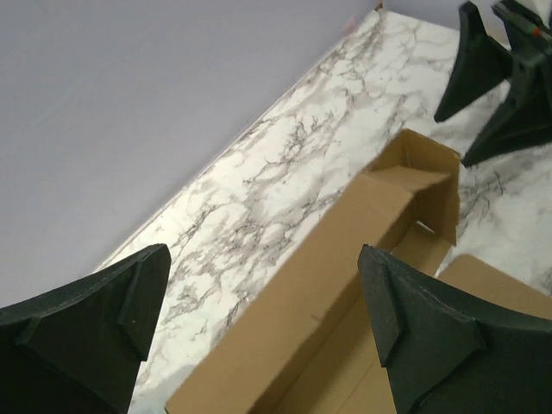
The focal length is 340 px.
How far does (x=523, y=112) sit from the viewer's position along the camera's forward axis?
0.29 meters

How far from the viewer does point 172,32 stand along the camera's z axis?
458mm

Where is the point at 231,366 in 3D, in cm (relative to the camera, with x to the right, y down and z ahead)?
(-3.3, 10.8, 23.4)

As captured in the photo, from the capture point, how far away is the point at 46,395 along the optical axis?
0.07 metres

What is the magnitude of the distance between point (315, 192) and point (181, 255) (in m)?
0.24

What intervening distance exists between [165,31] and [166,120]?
128mm

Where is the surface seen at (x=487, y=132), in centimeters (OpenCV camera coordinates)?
(19.5, -7.4, 31.2)

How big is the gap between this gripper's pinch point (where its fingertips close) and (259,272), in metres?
0.35

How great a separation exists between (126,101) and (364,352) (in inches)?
17.95

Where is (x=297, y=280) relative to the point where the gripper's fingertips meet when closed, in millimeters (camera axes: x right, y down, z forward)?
(21, 37, 122)

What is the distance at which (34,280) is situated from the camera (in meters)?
0.52

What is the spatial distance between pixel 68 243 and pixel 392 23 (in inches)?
27.92

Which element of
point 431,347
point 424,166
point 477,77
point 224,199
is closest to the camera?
point 431,347

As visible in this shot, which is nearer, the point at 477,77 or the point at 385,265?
the point at 385,265

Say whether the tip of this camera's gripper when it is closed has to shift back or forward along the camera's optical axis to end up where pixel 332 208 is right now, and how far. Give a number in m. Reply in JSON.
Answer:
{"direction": "forward", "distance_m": 0.151}

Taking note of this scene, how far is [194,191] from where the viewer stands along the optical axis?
60.1 centimetres

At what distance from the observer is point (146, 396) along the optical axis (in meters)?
0.45

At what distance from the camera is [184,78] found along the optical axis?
0.51m

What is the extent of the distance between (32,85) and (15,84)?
16mm

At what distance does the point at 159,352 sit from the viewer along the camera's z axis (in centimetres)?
47.8

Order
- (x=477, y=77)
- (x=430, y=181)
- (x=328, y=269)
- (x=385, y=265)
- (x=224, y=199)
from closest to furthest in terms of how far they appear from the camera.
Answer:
(x=385, y=265), (x=328, y=269), (x=430, y=181), (x=477, y=77), (x=224, y=199)

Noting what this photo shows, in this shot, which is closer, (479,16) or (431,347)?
(431,347)

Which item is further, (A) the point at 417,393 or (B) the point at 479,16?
(B) the point at 479,16

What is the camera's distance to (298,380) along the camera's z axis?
406 millimetres

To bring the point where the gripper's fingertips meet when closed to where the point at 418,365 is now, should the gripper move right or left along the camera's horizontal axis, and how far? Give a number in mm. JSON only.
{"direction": "right", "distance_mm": 45}

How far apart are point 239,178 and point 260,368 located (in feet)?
1.29

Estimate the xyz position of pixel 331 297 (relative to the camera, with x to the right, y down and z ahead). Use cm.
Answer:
(4.0, 6.6, 25.7)
